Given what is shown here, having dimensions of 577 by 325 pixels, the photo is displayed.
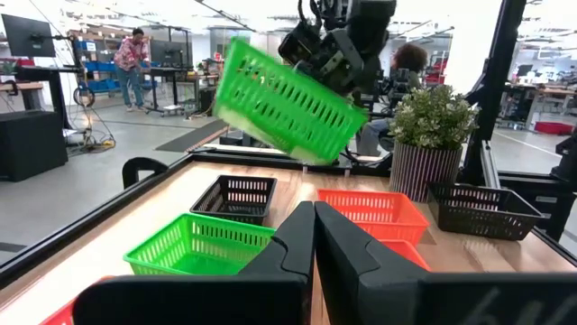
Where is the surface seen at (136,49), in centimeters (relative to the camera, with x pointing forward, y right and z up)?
(443.6, -235.9, 177.5)

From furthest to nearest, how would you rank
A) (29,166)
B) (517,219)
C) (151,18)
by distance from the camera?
1. (151,18)
2. (29,166)
3. (517,219)

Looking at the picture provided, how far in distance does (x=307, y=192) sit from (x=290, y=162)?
6.57 inches

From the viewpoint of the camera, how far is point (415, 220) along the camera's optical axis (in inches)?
17.19

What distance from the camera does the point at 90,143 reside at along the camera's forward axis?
138.42 inches

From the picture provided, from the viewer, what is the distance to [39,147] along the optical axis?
2.724m

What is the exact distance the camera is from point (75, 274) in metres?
0.358

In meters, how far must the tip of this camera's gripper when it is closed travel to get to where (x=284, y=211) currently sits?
0.442

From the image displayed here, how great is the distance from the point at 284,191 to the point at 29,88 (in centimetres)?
372.9

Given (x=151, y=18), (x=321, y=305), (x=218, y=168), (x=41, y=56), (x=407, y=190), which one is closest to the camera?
(x=321, y=305)

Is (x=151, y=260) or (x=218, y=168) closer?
(x=151, y=260)

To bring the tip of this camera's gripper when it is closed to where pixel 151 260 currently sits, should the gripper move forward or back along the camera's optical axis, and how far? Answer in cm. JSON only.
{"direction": "forward", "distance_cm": 22.5}

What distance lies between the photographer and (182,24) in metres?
4.471

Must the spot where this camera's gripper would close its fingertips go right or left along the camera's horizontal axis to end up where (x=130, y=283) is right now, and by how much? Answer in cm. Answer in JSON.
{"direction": "left", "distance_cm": 2.9}

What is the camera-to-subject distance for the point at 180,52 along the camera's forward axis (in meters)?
4.645

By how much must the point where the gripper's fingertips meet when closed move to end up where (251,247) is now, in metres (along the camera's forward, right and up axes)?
(0.282, -0.062, -0.092)

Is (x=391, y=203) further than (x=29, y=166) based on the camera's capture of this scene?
No

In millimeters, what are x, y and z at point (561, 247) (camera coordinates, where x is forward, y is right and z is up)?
(463, 433, -132)

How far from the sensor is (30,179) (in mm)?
2642

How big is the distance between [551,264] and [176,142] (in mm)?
4036

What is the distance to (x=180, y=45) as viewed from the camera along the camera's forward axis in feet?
15.144

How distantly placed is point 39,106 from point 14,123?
93.4 cm

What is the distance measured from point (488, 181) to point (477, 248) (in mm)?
274

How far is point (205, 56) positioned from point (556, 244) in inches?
189.72

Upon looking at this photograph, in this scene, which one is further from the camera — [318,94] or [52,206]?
[52,206]

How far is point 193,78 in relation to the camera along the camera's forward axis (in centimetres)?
489.3

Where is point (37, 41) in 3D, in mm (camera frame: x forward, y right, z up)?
(3393, -2972, 1455)
